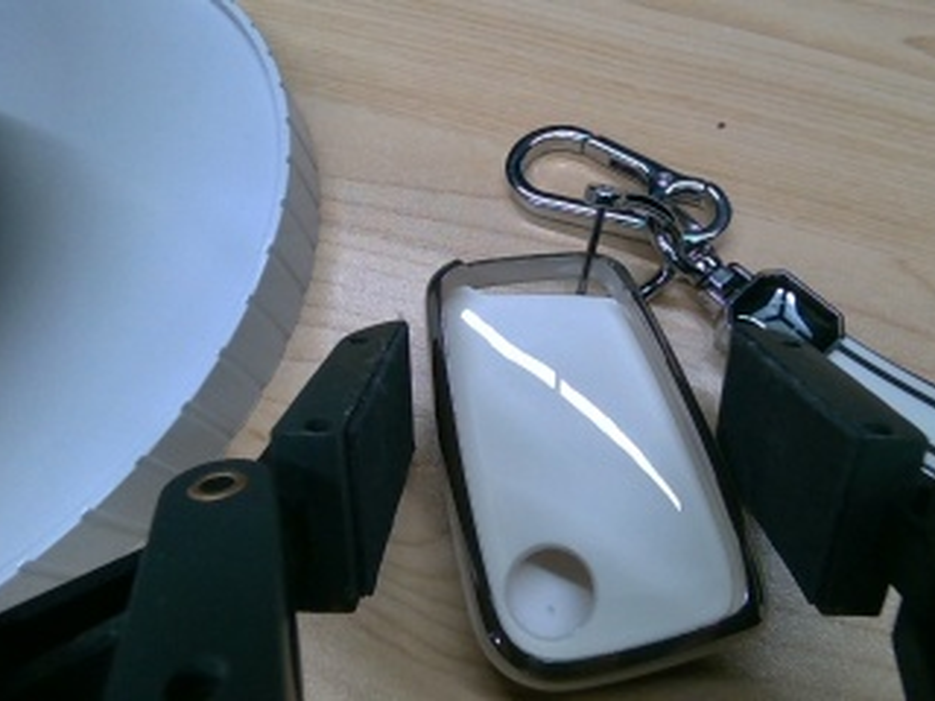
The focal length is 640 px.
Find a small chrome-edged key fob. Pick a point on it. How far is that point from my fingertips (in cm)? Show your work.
Where the fingertips would meet: at (566, 387), depth ≈ 11.2 cm
Small chrome-edged key fob: at (609, 573), depth ≈ 8.6 cm
Ahead = object depth - fingertip depth = 8.6 - 11.2 = -2.6 cm
Right of the fingertips ≈ 0.4 cm
Down from the fingertips ≈ 2.4 cm
Straight-line distance = √(ahead² + right² + down²) = √((-2.6)² + 0.4² + 2.4²) = 3.6 cm
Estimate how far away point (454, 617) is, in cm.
9.8
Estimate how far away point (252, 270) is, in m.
0.109
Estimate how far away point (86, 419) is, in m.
0.100
